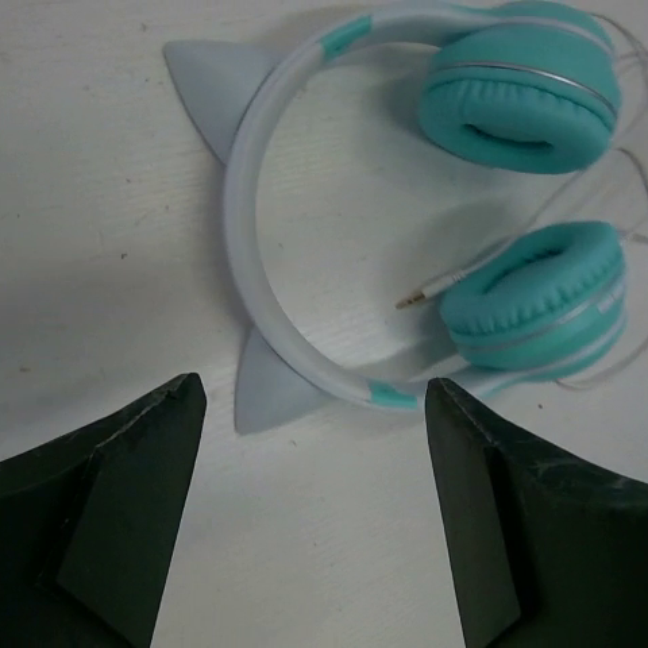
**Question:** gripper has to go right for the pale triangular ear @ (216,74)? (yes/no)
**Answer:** no

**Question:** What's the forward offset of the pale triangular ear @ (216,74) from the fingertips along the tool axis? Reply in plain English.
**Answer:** The axial distance from the jaws to the pale triangular ear @ (216,74) is 5.3 inches.

